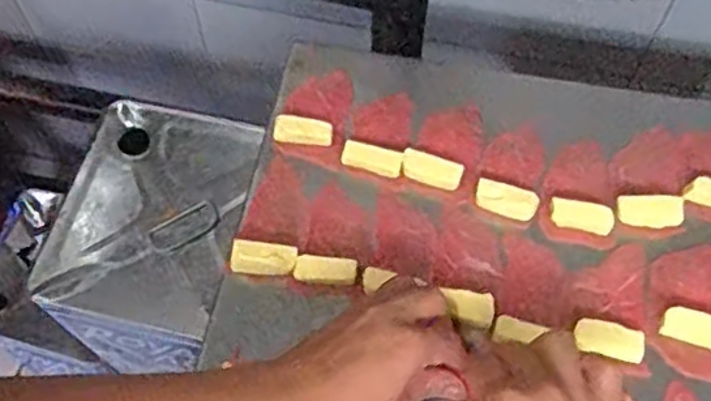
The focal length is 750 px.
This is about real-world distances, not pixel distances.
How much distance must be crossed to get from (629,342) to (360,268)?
0.644 ft

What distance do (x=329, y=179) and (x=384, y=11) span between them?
0.517 feet

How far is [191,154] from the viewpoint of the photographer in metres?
0.815

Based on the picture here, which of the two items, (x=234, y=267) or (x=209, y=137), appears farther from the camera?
(x=209, y=137)

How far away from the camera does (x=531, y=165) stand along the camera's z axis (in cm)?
60.1

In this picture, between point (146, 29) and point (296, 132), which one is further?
point (146, 29)

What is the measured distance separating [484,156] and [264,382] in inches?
10.54

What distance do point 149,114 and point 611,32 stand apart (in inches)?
22.32

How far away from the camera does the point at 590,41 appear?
3.087 ft

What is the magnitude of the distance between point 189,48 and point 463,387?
89.4 cm

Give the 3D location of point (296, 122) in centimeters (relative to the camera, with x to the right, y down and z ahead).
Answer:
(-4.7, -6.3, 60.2)

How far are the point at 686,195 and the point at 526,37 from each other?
42.1cm

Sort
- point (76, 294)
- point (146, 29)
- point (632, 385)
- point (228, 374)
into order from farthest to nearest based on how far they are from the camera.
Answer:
1. point (146, 29)
2. point (76, 294)
3. point (632, 385)
4. point (228, 374)

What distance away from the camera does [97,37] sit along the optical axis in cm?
120.7

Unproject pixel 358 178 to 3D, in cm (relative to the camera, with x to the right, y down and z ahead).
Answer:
(0.2, -1.8, 59.4)

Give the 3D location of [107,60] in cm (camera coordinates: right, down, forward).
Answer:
(-41.1, -23.1, 124.0)

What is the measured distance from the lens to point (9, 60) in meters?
1.224

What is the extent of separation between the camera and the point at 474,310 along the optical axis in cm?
52.8

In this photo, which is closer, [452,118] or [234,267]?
[234,267]

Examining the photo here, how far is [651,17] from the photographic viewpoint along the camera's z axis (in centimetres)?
90.7

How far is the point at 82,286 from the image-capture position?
740 millimetres

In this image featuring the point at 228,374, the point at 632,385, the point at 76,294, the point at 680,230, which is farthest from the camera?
the point at 76,294

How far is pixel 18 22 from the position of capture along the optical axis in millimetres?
1177
